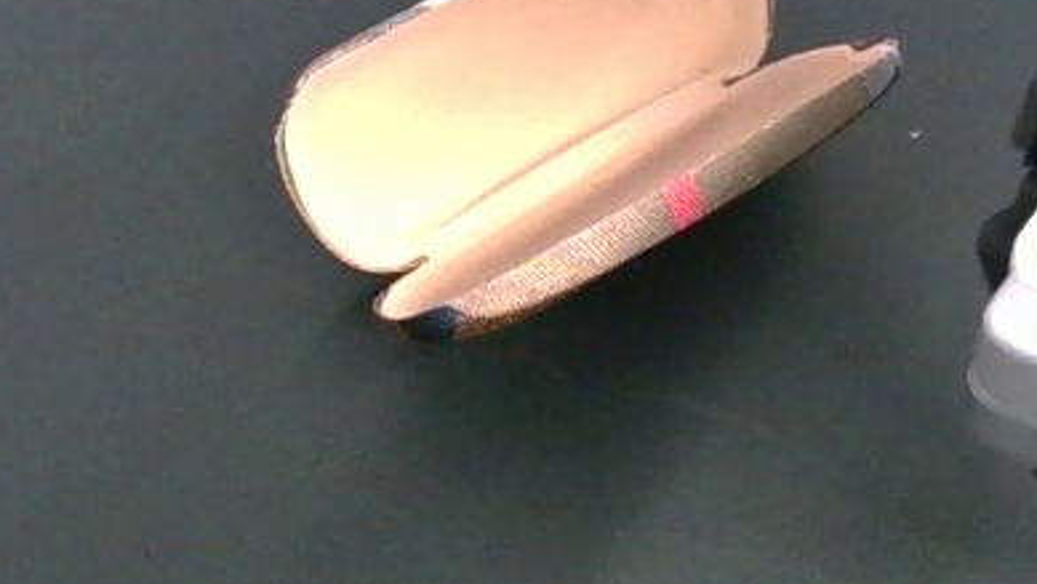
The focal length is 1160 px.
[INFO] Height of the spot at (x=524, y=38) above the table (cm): 4
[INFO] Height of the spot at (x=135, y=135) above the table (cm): 0
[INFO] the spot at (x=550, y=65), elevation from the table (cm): 3
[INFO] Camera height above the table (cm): 27
